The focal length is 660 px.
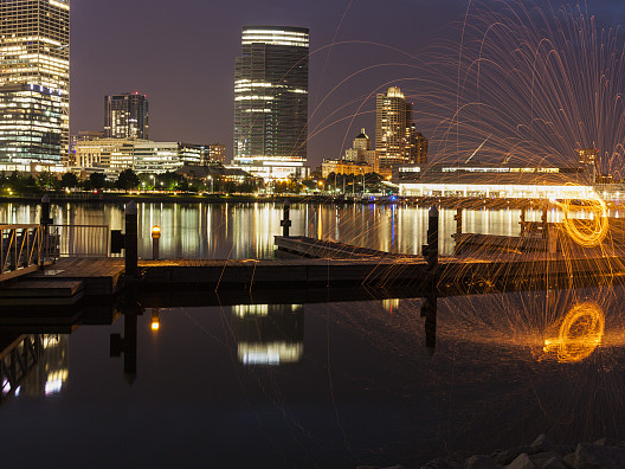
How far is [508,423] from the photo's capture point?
873cm

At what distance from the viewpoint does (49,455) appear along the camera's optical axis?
26.2 feet

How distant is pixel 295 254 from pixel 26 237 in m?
14.7

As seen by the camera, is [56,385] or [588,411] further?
[56,385]

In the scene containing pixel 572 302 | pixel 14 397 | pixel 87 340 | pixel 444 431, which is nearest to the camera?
pixel 444 431

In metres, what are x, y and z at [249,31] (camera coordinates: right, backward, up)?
(-6.62, -69.64, 21.35)

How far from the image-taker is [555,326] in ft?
50.3

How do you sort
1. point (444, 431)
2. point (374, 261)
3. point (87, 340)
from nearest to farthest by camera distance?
point (444, 431) < point (87, 340) < point (374, 261)

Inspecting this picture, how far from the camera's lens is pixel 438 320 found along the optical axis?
53.5 feet

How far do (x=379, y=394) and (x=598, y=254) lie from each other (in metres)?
19.2

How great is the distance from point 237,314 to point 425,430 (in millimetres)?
9304

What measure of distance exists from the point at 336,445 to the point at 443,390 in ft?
9.06

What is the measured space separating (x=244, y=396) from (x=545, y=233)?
85.8 ft

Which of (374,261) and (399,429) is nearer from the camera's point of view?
(399,429)

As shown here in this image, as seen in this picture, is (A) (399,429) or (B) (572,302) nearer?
(A) (399,429)

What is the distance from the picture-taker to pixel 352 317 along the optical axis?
54.4ft

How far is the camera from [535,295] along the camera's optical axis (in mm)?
20046

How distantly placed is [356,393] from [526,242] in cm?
2481

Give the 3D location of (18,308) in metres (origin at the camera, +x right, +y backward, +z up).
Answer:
(-6.98, -16.18, -1.76)

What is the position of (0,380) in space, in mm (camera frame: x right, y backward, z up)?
(-5049, -11077, -2373)

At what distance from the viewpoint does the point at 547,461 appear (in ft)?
19.2

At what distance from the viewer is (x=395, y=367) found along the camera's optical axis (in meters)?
11.7

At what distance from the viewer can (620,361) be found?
1180 centimetres
